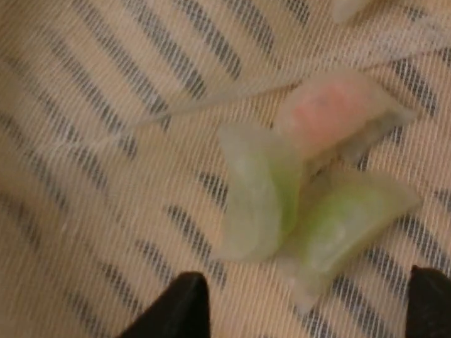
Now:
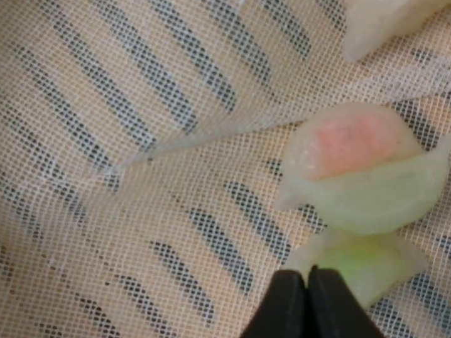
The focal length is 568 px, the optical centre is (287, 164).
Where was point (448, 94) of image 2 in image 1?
[437, 50]
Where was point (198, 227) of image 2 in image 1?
[207, 189]
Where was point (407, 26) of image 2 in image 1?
out of view
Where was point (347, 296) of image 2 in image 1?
on the gripper
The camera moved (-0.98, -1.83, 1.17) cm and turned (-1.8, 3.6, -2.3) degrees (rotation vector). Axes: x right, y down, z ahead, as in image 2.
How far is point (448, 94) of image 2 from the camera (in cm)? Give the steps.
Same point in image 1: (437, 50)
Lens distortion: small
With the camera's turn undone = (437, 50) rotated by (1.8, -3.6, 2.3) degrees = (405, 39)
Shift in y = 39 − 94 = -55 px
Pixels from centre = 39 − 164 = -125 px
Depth = (focal length × move down − pixels from centre × move ahead) ÷ shift = (568 × (-1.83) − (-125) × 1.17) ÷ (-55) = (-1039.44 − (-146.25)) ÷ (-55) = -893.19 ÷ (-55) = 16.2 cm
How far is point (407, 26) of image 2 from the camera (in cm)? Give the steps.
Same point in image 1: out of view, so can't triangulate
Depth by eye ≈ 15.9 cm
